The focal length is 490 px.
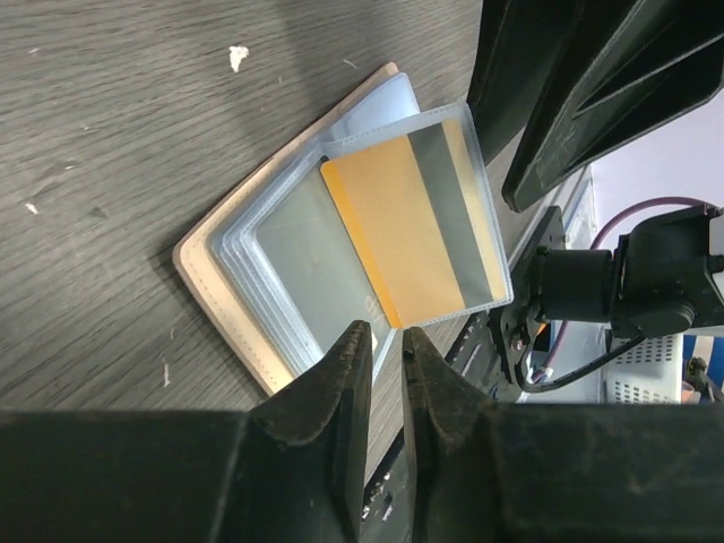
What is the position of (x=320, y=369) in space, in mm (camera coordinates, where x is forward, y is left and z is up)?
(104, 9, -21)

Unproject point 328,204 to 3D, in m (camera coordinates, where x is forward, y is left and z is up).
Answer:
(0.186, 0.012, 0.025)

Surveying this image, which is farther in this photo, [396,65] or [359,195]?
[396,65]

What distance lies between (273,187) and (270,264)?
0.028m

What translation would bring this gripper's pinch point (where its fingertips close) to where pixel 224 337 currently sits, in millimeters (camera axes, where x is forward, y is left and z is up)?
(16, 52, -3)

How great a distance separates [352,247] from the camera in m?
0.198

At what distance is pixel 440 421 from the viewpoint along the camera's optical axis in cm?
7.2

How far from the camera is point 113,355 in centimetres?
13.5

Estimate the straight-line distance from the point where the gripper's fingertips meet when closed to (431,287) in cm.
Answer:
6.3

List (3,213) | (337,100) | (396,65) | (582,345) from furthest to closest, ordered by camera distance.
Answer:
(582,345) > (396,65) > (337,100) > (3,213)

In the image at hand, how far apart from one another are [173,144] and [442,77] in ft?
0.634

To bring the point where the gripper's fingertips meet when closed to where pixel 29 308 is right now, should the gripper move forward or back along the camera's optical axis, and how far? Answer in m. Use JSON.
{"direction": "back", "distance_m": 0.030}

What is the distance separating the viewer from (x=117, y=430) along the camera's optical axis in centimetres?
3.4

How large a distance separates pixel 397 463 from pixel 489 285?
115 millimetres

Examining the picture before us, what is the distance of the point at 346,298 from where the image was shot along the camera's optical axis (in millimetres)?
193

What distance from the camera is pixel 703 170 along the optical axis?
0.584 m

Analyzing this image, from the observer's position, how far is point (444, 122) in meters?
0.167

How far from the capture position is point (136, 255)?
0.140m

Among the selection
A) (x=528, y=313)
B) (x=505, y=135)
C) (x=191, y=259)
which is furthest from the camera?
(x=528, y=313)

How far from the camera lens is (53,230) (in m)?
0.123

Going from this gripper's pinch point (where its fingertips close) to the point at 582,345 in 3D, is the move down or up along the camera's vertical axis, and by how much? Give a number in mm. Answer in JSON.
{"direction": "down", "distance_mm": 70}

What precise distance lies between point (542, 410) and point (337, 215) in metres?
0.162

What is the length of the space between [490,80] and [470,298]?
8.8 cm

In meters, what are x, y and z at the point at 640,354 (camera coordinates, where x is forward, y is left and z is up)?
(0.723, -0.430, -0.128)

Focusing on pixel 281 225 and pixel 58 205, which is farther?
pixel 281 225

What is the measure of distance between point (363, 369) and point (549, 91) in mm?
101

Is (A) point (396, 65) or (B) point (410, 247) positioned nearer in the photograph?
(B) point (410, 247)
